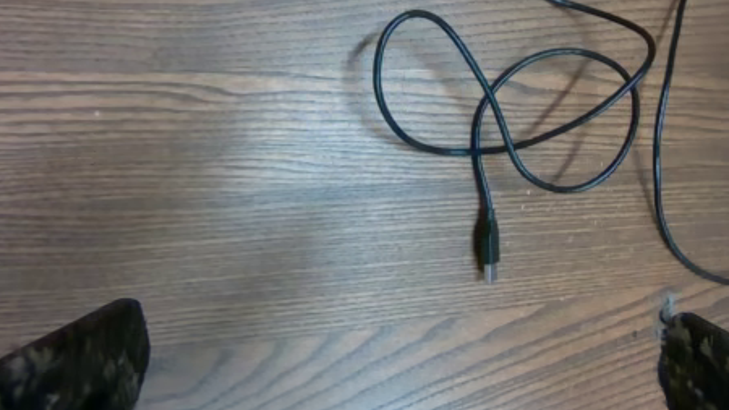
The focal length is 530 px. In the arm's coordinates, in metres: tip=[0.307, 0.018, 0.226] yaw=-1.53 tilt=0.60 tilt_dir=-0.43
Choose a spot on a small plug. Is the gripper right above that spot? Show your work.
Small plug: pixel (486, 229)
Where the gripper would land: (294, 225)
Error right in the image ~ 0.126 m
Error up in the image ~ -0.004 m
Image right, in the arm's axes = (cos(yaw), sin(yaw)) = (cos(-1.53), sin(-1.53)) = (0.041, -0.999)
Image up, in the arm's axes = (-sin(yaw), cos(yaw)) = (0.999, 0.041)
Move = error right * image right + error up * image up = 0.126 * (0.041, -0.999) + (-0.004) * (0.999, 0.041) = (0.001, -0.126) m
Goal = tip + move = (0.307, 0.018) + (0.001, -0.126) = (0.308, -0.108) m
Length of the move = sqrt(0.001**2 + (-0.126)**2) = 0.126 m
Lined up (within 0.02 m)? 0.126 >= 0.02, so no
